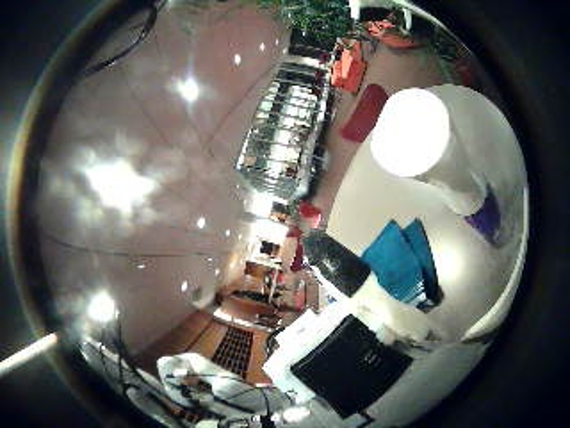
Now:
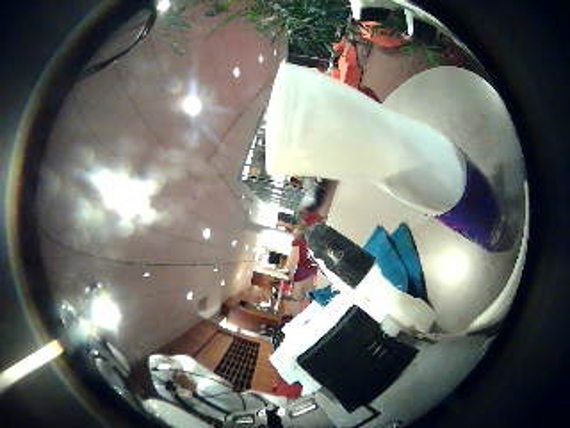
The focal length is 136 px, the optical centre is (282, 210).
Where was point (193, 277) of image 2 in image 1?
[187, 268]
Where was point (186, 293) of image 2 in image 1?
[180, 284]
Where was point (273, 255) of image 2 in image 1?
[265, 245]
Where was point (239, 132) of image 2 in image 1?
[236, 121]
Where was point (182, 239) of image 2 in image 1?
[176, 230]
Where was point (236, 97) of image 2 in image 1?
[236, 83]
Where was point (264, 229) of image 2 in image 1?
[257, 218]
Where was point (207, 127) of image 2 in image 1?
[203, 114]
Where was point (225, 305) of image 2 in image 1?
[219, 295]
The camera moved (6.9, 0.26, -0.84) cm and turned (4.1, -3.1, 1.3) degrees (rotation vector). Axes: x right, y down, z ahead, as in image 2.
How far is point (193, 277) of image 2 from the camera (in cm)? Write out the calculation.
Same point in image 1: (187, 268)
Lens distortion: too large to triangulate
Estimated depth ≈ 291.3 cm
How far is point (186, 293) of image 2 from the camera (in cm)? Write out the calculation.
Same point in image 1: (180, 284)
Lens distortion: too large to triangulate
Estimated depth ≈ 263.6 cm
